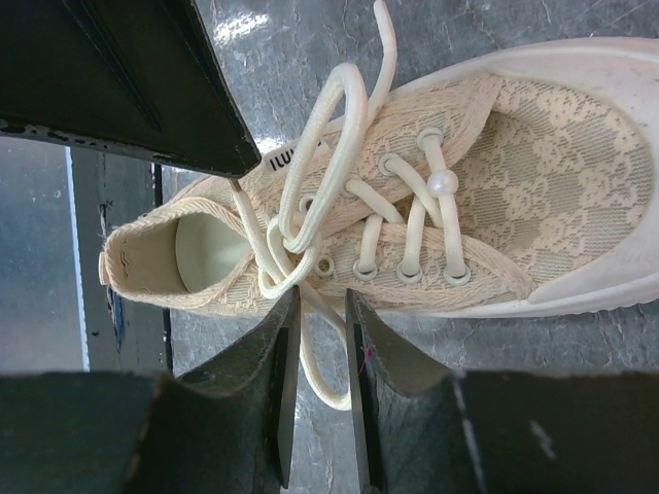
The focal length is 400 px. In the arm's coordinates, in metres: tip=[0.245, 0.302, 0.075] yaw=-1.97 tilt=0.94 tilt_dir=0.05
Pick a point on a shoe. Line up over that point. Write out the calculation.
Shoe: at (486, 189)
Where the gripper would land: (328, 302)
Error right in the image ≈ 0.053 m
Error up in the image ≈ 0.042 m
Image right, in the arm's axes = (cos(yaw), sin(yaw)) = (cos(-1.97), sin(-1.97)) = (-0.389, -0.921)
Image up, in the arm's axes = (-sin(yaw), cos(yaw)) = (0.921, -0.389)
Move = error right × image right + error up × image up = 0.053 × (-0.389, -0.921) + 0.042 × (0.921, -0.389) = (0.018, -0.065) m
Goal = tip + move = (0.245, 0.302) + (0.018, -0.065) = (0.263, 0.237) m
Length of the move = √(0.018² + (-0.065)²) = 0.067 m
Lined up to begin with (within 0.02 m)? 0.067 ≥ 0.02, so no
